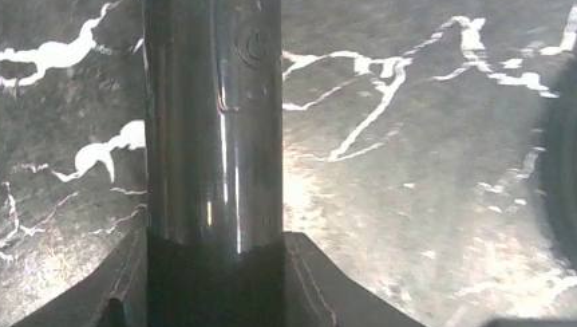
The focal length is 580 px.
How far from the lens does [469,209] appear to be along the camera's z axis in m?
0.19

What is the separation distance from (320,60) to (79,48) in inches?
2.99

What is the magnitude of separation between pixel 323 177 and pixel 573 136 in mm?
80

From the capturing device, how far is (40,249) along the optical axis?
167 mm

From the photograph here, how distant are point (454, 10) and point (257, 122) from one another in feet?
0.34

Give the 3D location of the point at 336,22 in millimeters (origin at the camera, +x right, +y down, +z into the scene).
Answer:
(15, -46, 190)

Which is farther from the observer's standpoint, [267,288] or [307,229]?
[307,229]

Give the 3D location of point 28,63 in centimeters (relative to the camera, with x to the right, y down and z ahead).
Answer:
(-8.0, -3.1, 17.1)

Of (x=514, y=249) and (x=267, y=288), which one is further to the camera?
(x=514, y=249)

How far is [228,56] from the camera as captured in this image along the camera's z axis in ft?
0.41

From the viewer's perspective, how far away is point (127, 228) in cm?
17.3

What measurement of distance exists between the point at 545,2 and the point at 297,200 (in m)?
0.11

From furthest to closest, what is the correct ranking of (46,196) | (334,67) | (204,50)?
(334,67) > (46,196) > (204,50)

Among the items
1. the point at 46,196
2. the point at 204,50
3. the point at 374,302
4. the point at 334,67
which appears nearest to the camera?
the point at 374,302

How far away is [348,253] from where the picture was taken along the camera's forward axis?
0.608 feet

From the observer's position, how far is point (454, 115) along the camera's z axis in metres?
0.20

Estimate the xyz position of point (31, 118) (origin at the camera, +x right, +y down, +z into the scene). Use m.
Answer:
(-0.078, -0.014, 0.170)

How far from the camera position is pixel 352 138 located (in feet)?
0.62

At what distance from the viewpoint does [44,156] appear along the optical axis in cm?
17.0

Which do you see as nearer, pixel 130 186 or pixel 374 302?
pixel 374 302

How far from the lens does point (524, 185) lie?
7.82 inches

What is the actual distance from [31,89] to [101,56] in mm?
23
